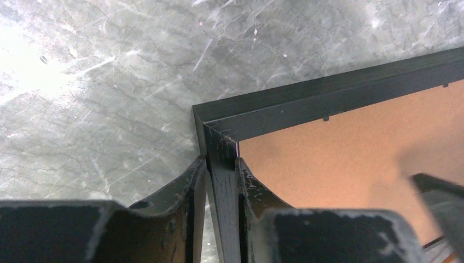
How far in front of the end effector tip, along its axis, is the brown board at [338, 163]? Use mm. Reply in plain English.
To be level with the brown board at [338, 163], the gripper must still advance 26 mm.
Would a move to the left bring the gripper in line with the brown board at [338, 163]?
no
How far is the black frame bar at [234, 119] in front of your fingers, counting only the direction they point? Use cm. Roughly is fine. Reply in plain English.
Projected onto the approach axis, the distance from the fingertips to the black frame bar at [234, 119] comes to 1 cm.
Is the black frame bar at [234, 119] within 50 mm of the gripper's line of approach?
yes
